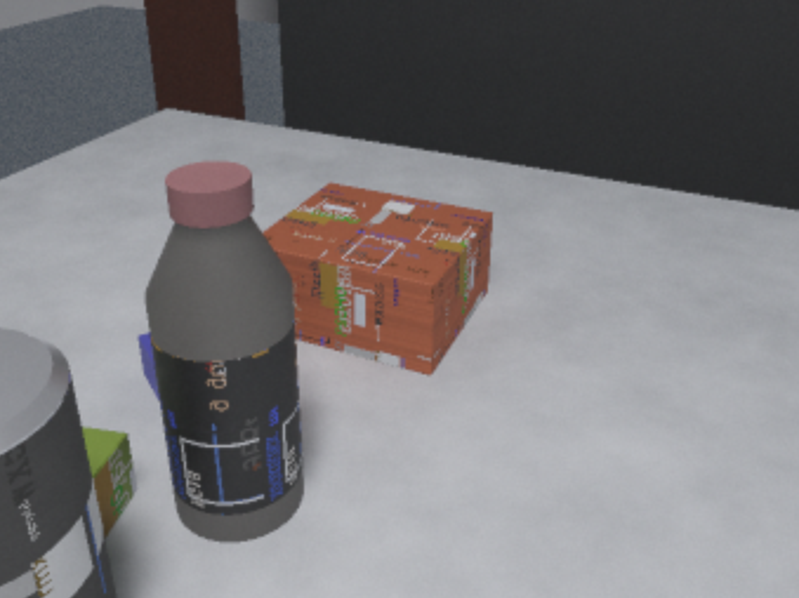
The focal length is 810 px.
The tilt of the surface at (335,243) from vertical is 90°.
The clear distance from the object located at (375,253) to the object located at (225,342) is 0.085 metres.
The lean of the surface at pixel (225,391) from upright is 0°.
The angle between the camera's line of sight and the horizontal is 31°.
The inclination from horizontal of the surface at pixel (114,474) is 89°.
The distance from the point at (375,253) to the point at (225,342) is 0.159 metres.
